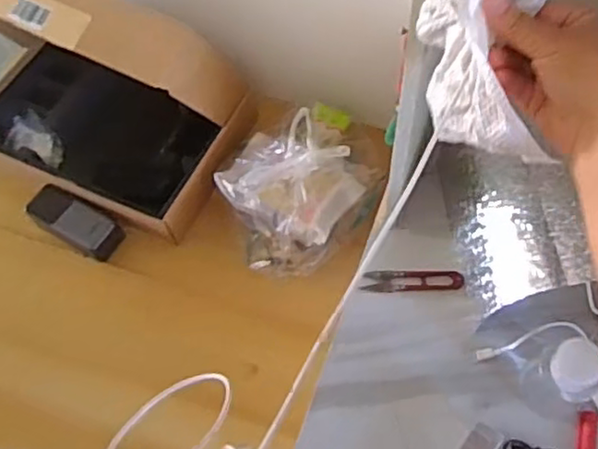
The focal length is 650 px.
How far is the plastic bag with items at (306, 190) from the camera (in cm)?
91.3
